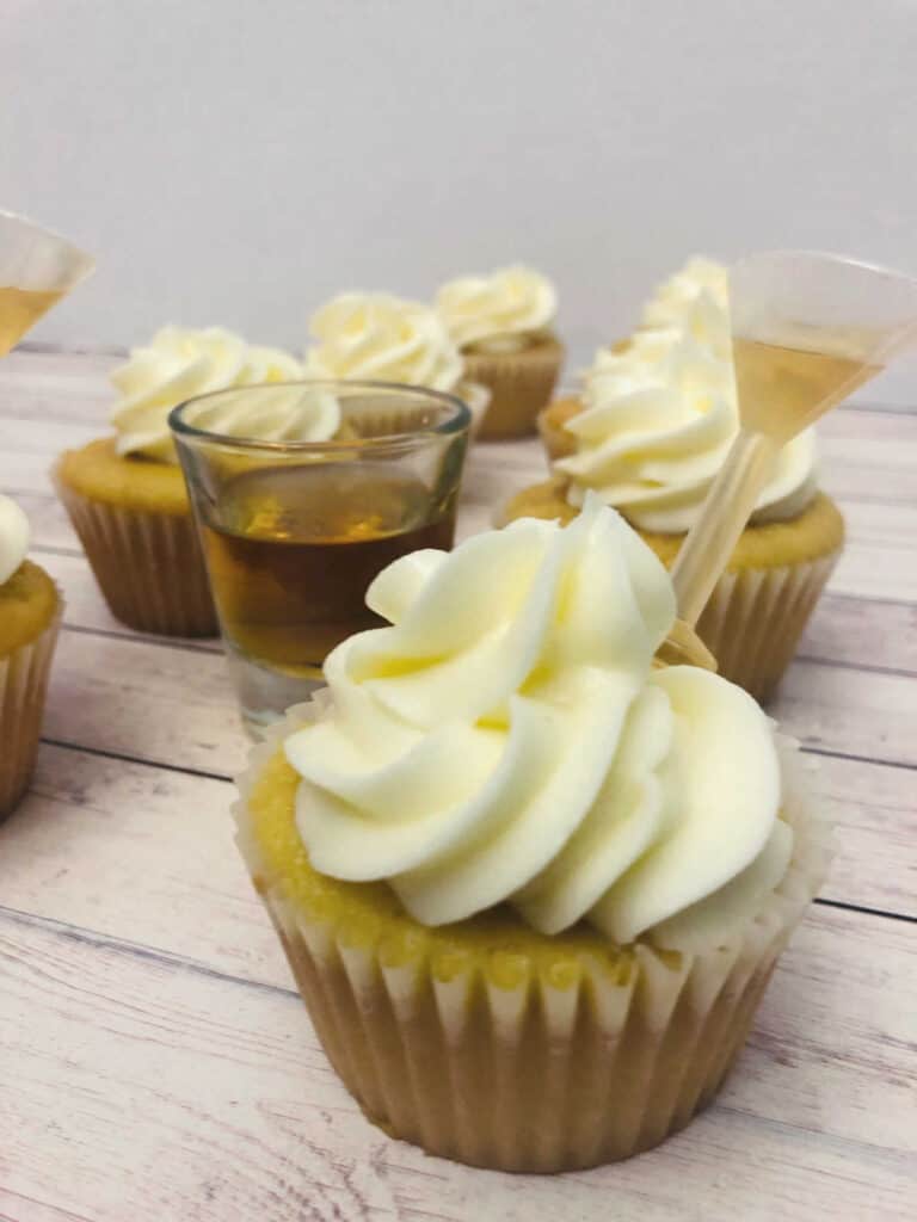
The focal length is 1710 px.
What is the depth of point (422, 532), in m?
0.296
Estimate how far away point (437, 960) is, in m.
0.201
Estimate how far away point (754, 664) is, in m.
0.320
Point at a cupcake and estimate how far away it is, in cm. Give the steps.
Position in the image: (530, 851)
Opposite edges: (506, 528), (551, 1168)
Size in the image = sqrt((551 - 506)**2 + (1168 - 528)**2) = 642 px
Actual size ~ 7.8 cm
Distance from the camera = focal length * actual size / size in the image = 1710 * 7.8 / 642 = 20.8 cm
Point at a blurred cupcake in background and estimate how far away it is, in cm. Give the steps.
Position in the image: (676, 463)
Opposite edges: (625, 343), (791, 658)
Size in the image = sqrt((791 - 625)**2 + (658 - 343)**2) = 356 px
Actual size ~ 6.6 cm
Distance from the camera = focal length * actual size / size in the image = 1710 * 6.6 / 356 = 31.7 cm
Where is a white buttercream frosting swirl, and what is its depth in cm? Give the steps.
Position in the image: (539, 745)
Opposite edges: (325, 671), (787, 828)
Size in the image = sqrt((787 - 325)**2 + (828 - 671)**2) = 488 px
Actual size ~ 5.9 cm
Distance from the camera = focal length * actual size / size in the image = 1710 * 5.9 / 488 = 20.7 cm
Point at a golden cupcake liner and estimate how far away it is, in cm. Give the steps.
Position in the image: (535, 1022)
Opposite edges: (314, 1022), (755, 1012)
Size in the image = sqrt((755 - 314)**2 + (1022 - 1012)**2) = 441 px
Actual size ~ 5.4 cm
Distance from the camera = focal length * actual size / size in the image = 1710 * 5.4 / 441 = 20.9 cm
